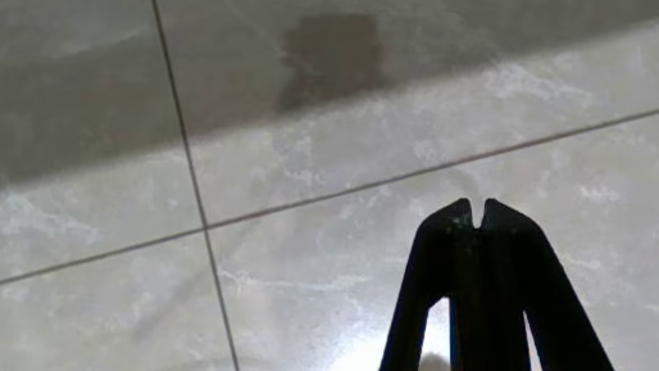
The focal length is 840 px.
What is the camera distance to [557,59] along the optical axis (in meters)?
0.729

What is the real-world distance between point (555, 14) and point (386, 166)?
0.667 ft

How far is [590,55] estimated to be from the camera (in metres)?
0.727

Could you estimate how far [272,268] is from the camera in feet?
2.287

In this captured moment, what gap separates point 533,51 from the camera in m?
0.733

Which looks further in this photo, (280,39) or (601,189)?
(280,39)

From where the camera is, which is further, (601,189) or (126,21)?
(126,21)

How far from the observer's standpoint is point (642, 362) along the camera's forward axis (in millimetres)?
645

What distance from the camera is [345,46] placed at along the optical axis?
0.751 m

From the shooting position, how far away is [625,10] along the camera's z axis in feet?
2.416

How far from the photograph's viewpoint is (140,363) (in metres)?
0.683

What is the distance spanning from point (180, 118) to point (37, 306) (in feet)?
0.642

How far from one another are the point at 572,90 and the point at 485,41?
8.7 centimetres

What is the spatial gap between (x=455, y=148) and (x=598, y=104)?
0.129 m

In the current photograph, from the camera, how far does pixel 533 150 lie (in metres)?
0.707

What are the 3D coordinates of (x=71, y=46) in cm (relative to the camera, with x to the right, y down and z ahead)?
(-22.3, -11.8, 77.3)

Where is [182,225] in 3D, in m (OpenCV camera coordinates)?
(-0.121, 0.035, 0.715)

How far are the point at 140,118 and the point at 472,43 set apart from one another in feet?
0.966

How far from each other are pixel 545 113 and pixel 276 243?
0.254 meters

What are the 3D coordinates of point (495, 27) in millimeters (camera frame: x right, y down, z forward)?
(147, -137, 743)

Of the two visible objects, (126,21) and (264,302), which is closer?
(264,302)
